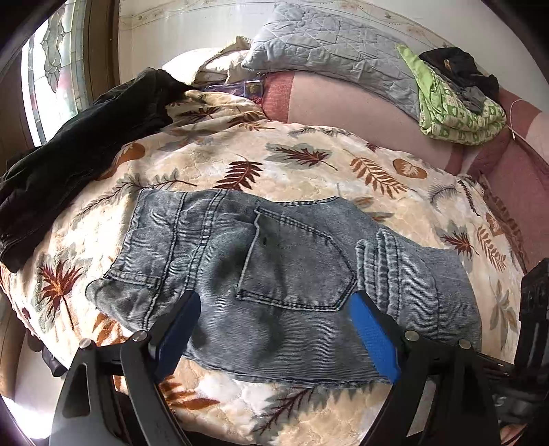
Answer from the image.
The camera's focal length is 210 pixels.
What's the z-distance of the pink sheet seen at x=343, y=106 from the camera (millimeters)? 544 millimeters
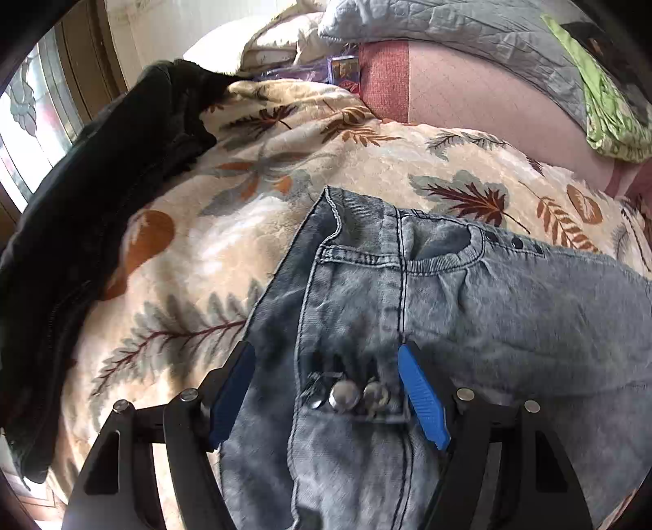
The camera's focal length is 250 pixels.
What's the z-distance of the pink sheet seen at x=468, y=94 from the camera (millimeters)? 318 millimeters
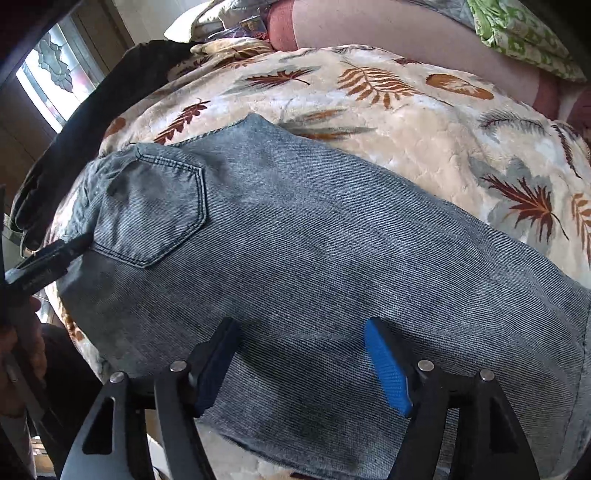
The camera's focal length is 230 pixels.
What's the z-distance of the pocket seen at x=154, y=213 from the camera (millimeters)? 158 millimeters
